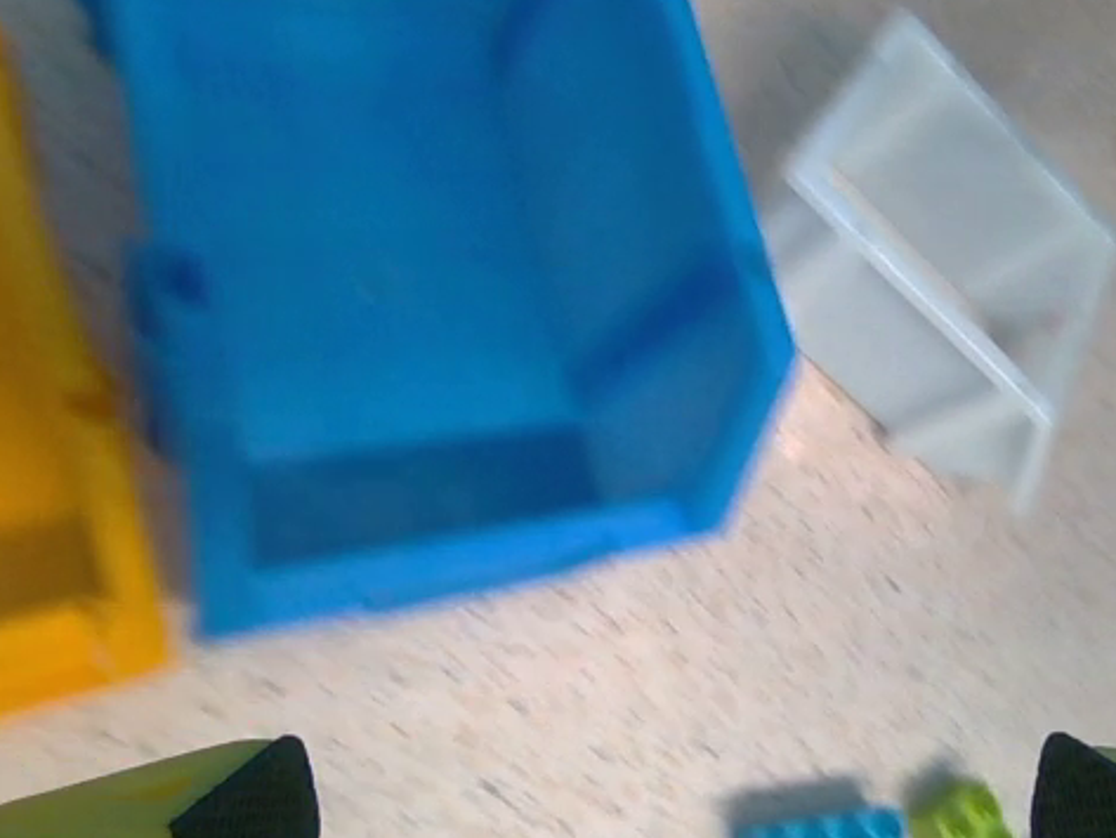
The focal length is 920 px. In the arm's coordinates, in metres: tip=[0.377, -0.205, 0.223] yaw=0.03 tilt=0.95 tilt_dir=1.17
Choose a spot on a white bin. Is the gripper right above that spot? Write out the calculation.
White bin: at (963, 208)
Where the gripper would land: (320, 791)
Offset right in the image ≈ 0.246 m
Offset up in the image ≈ 0.257 m
Image right, in the arm's axes = (cos(yaw), sin(yaw)) = (cos(0.03), sin(0.03)) = (1.000, 0.030)
Image up, in the arm's axes = (-sin(yaw), cos(yaw)) = (-0.030, 1.000)
Move = offset right × image right + offset up × image up = 0.246 × (1.000, 0.030) + 0.257 × (-0.030, 1.000) = (0.238, 0.264) m
Goal = tip + move = (0.377, -0.205) + (0.238, 0.264) = (0.615, 0.059) m
Distance to move = √(0.238² + 0.264²) = 0.355 m
Lined up (within 0.02 m)? 0.355 ≥ 0.02, so no
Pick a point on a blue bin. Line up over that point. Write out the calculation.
Blue bin: at (461, 331)
Where the gripper would land: (320, 791)
Offset right in the image ≈ 0.027 m
Offset up in the image ≈ 0.151 m
Image right, in the arm's axes = (cos(yaw), sin(yaw)) = (cos(0.03), sin(0.03)) = (1.000, 0.030)
Image up, in the arm's axes = (-sin(yaw), cos(yaw)) = (-0.030, 1.000)
Move = offset right × image right + offset up × image up = 0.027 × (1.000, 0.030) + 0.151 × (-0.030, 1.000) = (0.022, 0.152) m
Goal = tip + move = (0.377, -0.205) + (0.022, 0.152) = (0.399, -0.053) m
Distance to move = √(0.022² + 0.152²) = 0.154 m
Lined up before moving (within 0.02 m)? 0.154 ≥ 0.02, so no
